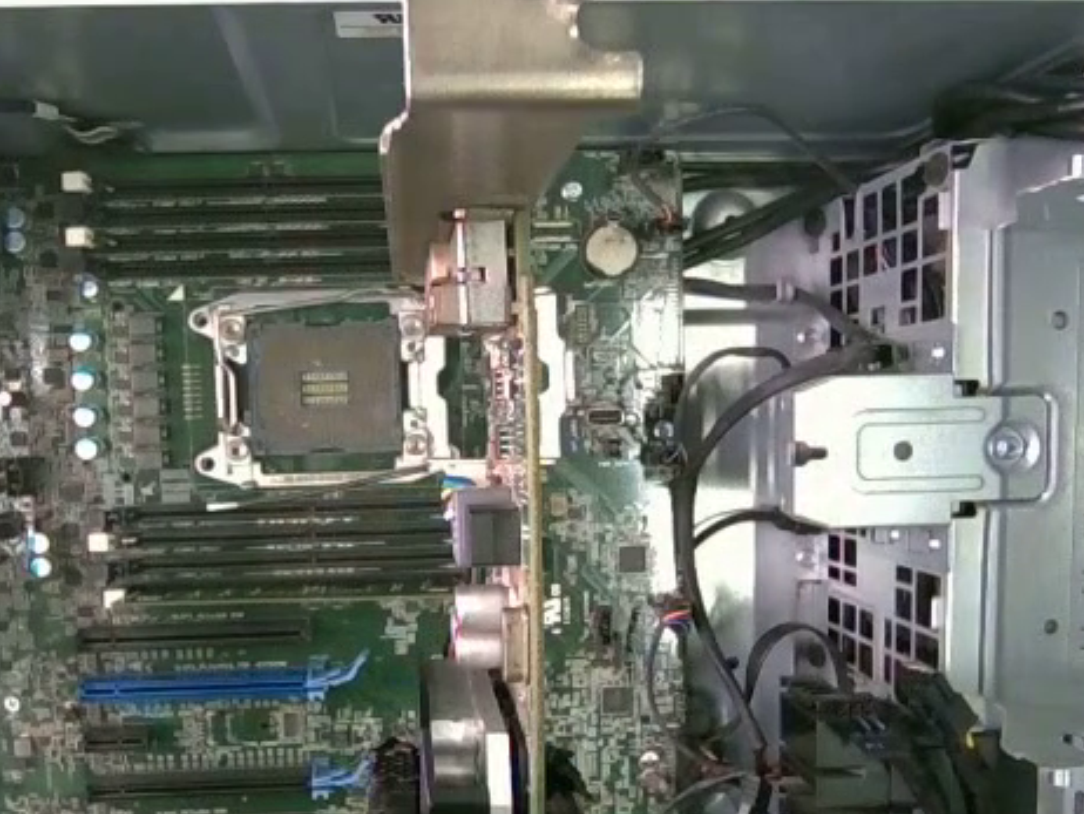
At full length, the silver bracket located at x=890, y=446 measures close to 85 mm.
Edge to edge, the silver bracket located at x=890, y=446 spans 47 mm.
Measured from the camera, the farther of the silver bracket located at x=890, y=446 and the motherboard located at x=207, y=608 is the motherboard.
